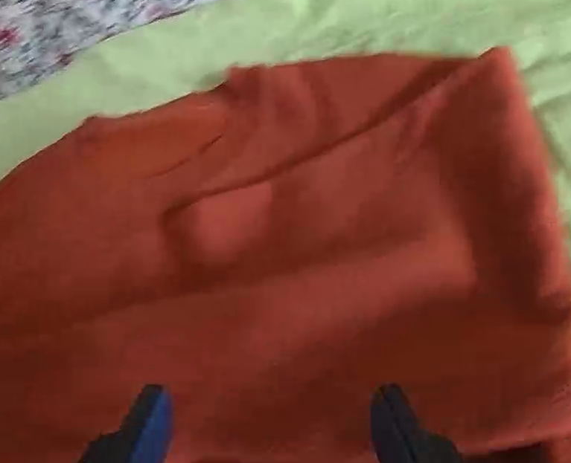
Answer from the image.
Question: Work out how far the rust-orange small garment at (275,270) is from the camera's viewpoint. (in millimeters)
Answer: 214

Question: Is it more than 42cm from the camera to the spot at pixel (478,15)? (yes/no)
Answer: no

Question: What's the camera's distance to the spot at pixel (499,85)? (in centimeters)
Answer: 20.0

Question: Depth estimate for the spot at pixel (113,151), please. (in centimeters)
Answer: 34.4

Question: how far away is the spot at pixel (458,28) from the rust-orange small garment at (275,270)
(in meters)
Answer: 0.198

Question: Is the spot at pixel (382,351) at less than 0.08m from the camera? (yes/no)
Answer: no

